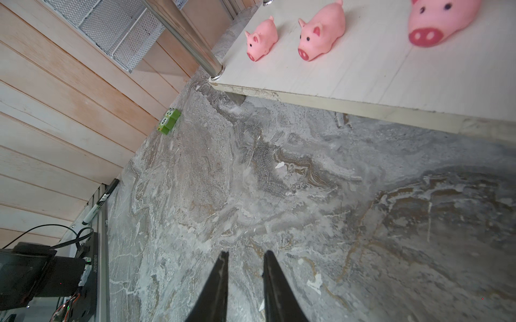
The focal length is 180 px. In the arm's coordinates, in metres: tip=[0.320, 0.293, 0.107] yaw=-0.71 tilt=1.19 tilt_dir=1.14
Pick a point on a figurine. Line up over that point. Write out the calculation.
Figurine: pixel (325, 28)
Where the gripper would land: (308, 277)
Error right in the picture: about 0.079 m
Error up in the picture: about 0.169 m
Picture right, in the arm's axes = (cos(yaw), sin(yaw)) = (cos(-0.71), sin(-0.71)) = (0.758, -0.652)
Picture up, in the arm's axes = (-sin(yaw), cos(yaw)) = (0.652, 0.758)
Move = error right * picture right + error up * picture up = 0.079 * (0.758, -0.652) + 0.169 * (0.652, 0.758) = (0.170, 0.077) m
Goal = tip + move = (0.320, 0.293) + (0.170, 0.077) = (0.490, 0.370) m
Length of the move = sqrt(0.170^2 + 0.077^2) = 0.187 m
Lined up before the move (within 0.02 m)? 0.187 >= 0.02, so no
